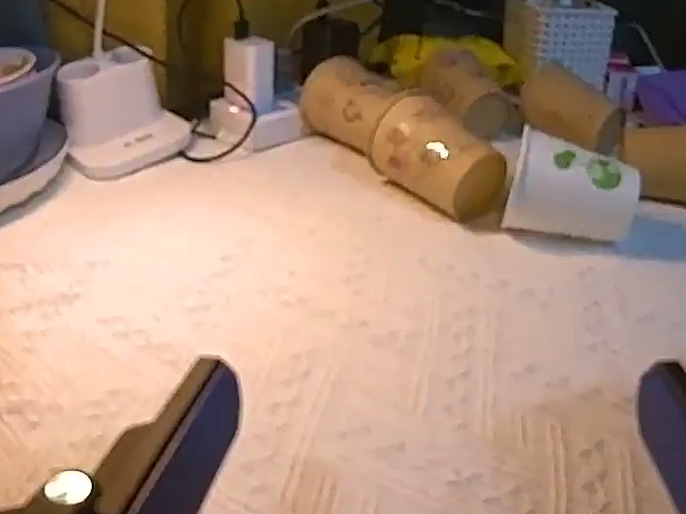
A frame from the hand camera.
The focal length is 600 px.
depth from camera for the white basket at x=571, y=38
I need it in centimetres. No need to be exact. Around 61 cm.
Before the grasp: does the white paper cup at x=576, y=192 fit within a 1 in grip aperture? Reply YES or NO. NO
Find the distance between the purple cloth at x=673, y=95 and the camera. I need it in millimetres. It's 628 mm away.
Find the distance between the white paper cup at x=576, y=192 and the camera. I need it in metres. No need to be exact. Maybe 0.38 m.
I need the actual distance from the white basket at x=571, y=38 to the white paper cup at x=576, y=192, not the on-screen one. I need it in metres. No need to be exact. Around 0.29 m, point to point.
